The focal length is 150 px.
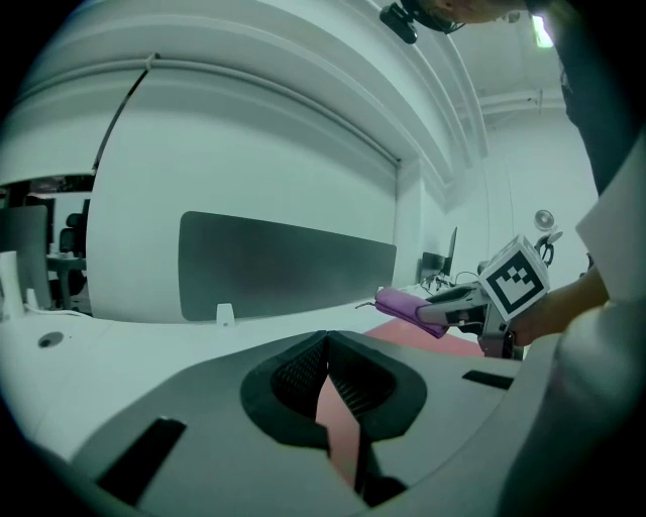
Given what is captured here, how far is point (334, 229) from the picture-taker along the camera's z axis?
816mm

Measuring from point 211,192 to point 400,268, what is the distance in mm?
1245

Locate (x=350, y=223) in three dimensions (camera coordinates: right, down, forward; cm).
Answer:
(15.7, -20.0, 88.1)

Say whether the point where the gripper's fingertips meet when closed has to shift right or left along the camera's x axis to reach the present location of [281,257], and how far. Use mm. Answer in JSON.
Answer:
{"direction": "left", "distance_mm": 114}

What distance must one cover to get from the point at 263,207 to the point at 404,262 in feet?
3.38

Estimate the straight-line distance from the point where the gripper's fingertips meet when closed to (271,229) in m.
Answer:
0.29

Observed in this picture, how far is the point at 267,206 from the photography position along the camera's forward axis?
0.60 m

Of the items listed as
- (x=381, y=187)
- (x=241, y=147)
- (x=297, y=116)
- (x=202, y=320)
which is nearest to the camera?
(x=202, y=320)

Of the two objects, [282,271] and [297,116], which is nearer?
[282,271]

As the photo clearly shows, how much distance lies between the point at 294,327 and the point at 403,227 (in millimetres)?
1109

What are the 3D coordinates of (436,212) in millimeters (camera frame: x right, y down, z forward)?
(1175, -470, 1352)

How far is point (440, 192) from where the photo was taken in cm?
144.4

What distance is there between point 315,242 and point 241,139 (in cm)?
54.5

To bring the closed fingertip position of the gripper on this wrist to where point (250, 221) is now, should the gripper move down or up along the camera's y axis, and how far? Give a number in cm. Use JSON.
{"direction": "up", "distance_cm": 13.2}

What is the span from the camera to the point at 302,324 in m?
0.37

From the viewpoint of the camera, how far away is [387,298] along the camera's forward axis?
271mm

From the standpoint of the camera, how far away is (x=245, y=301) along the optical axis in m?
0.33

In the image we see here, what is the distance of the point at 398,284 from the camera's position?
1119 millimetres

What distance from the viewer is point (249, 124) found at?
49.0 centimetres

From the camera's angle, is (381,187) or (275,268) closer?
(275,268)

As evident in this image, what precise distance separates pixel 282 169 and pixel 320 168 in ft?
0.70

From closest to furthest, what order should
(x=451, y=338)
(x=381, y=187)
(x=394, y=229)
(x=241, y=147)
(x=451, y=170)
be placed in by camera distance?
(x=451, y=338), (x=241, y=147), (x=381, y=187), (x=394, y=229), (x=451, y=170)

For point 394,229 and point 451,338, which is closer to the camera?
point 451,338

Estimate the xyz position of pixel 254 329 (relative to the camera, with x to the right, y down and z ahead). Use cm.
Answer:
(-16.0, 16.7, 31.5)

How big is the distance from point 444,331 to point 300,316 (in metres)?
0.35

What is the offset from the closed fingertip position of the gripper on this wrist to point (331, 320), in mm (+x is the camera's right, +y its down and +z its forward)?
(13, 126, 302)

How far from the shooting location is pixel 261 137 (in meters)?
0.53
